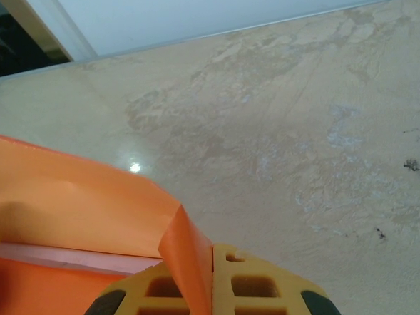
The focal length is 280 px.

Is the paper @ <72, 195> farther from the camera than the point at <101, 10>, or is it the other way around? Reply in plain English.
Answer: Depth comparison of the paper @ <72, 195> and the point at <101, 10>: the farther is the point at <101, 10>.
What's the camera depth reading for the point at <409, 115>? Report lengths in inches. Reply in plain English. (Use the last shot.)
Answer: The image puts the point at <409, 115> at a depth of 10.6 in.
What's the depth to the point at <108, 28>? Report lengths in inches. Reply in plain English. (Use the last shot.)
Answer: From the look of it, the point at <108, 28> is 22.0 in from the camera.
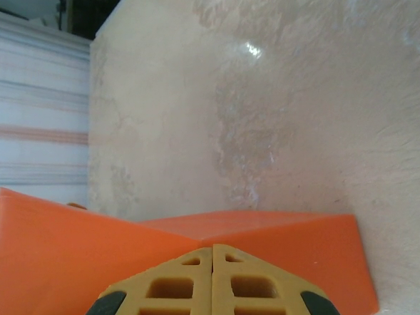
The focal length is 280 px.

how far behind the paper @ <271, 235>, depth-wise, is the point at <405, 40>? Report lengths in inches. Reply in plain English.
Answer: The point at <405, 40> is more remote from the camera than the paper @ <271, 235> by 1.7 in.
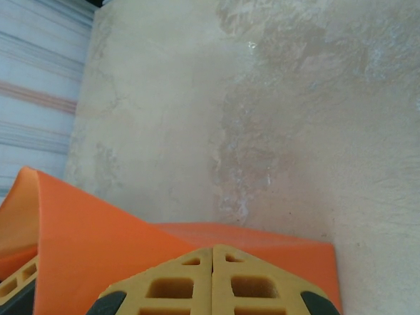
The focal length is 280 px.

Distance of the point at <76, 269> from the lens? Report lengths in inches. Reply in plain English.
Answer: Seen from the camera, the point at <76, 269> lies at a depth of 3.7 in.
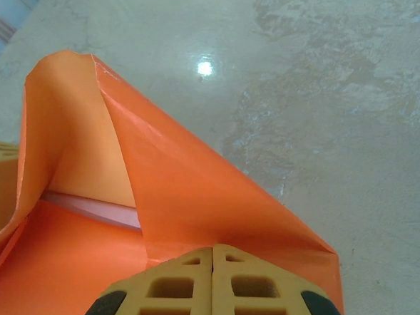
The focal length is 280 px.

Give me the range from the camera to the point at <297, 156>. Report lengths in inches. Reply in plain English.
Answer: The estimated depth of the point at <297, 156> from the camera is 10.0 in.
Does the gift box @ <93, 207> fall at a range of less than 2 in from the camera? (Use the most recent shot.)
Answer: no
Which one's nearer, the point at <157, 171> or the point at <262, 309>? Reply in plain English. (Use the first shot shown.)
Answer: Of the point at <262, 309> and the point at <157, 171>, the one nearer the lens is the point at <262, 309>.
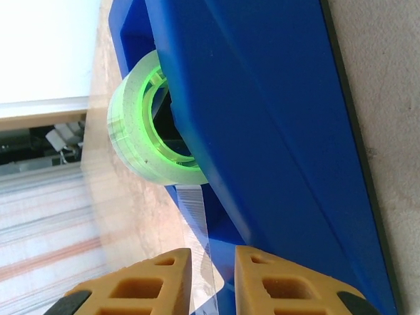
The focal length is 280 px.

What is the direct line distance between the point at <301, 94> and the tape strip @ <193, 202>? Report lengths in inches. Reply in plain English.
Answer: As the crow flies, the point at <301, 94> to the tape strip @ <193, 202> is 2.0 in.
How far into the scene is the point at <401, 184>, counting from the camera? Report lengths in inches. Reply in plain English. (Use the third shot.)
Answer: The point at <401, 184> appears at a camera distance of 7.9 in.
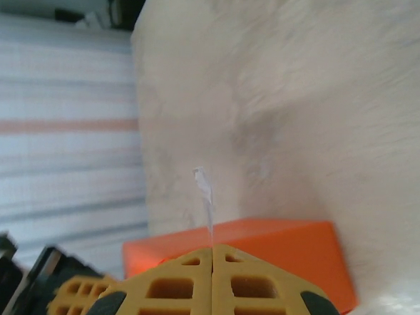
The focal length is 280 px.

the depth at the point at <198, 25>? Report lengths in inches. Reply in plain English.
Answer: From where the picture was taken, the point at <198, 25> is about 16.7 in away.
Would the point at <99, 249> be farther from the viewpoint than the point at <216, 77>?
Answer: yes
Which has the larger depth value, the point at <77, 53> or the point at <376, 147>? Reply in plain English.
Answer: Of the point at <77, 53> and the point at <376, 147>, the one sitting further away is the point at <77, 53>.
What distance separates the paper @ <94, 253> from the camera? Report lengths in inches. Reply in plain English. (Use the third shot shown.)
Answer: The z-distance from the camera to the paper @ <94, 253> is 4.0 in.
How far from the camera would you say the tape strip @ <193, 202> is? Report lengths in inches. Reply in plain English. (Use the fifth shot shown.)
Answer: The distance from the camera to the tape strip @ <193, 202> is 3.9 in.
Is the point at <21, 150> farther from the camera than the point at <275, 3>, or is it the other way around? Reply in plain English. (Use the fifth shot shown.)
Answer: Of the point at <21, 150> and the point at <275, 3>, the one farther from the camera is the point at <21, 150>.
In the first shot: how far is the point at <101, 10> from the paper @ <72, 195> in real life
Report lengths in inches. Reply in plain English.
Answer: distance from the paper @ <72, 195> to the point at <101, 10> is roughly 21.0 in
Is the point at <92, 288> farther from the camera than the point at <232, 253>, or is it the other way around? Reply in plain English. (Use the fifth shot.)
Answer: In terms of distance to the camera, between the point at <92, 288> and the point at <232, 253> the larger belongs to the point at <232, 253>.
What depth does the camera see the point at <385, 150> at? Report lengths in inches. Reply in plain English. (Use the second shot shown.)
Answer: The point at <385, 150> lies at roughly 7.6 in from the camera.
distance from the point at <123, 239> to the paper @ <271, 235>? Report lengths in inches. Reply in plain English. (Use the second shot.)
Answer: The segment joining the point at <123, 239> and the paper @ <271, 235> has a length of 2.8 in.
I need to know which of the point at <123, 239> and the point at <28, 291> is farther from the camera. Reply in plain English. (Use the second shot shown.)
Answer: Seen from the camera, of the point at <123, 239> and the point at <28, 291> the further one is the point at <123, 239>.
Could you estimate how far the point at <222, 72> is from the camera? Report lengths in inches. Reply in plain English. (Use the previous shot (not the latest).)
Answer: The estimated depth of the point at <222, 72> from the camera is 3.1 in.
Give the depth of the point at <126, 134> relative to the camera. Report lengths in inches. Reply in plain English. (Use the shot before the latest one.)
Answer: The camera is separated from the point at <126, 134> by 3.2 in.
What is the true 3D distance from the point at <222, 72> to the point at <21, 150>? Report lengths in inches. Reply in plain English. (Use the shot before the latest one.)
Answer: The straight-line distance between the point at <222, 72> and the point at <21, 150> is 158.2 in.
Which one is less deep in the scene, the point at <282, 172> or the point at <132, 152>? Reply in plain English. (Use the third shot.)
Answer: The nearer to the camera, of the point at <282, 172> and the point at <132, 152>, is the point at <282, 172>.
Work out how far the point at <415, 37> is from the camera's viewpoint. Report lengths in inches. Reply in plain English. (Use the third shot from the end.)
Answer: Relative to the camera, the point at <415, 37> sits at a depth of 10.3 in.
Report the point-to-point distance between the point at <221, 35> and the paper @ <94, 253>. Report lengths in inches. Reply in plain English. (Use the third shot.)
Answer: The direct distance between the point at <221, 35> and the paper @ <94, 253> works out to 12.9 in.
